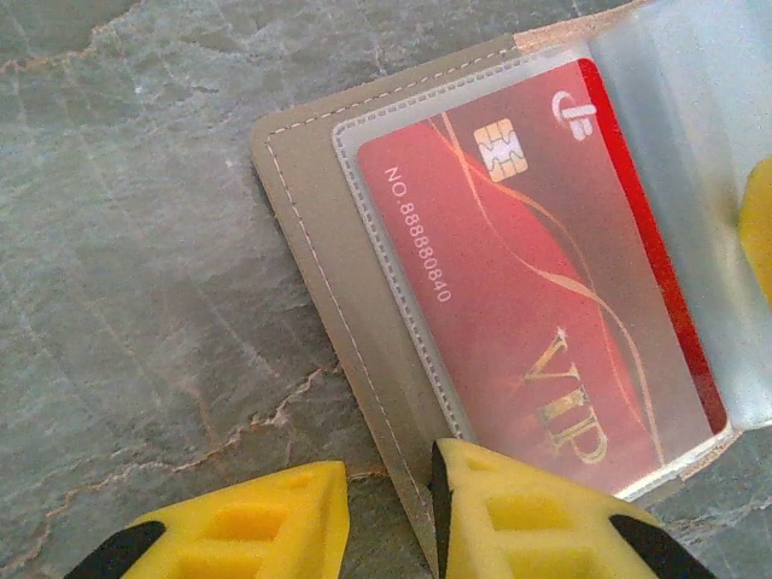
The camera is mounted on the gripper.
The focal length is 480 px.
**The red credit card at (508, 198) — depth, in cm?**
9.3 cm

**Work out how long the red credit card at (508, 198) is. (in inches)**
3.3 in

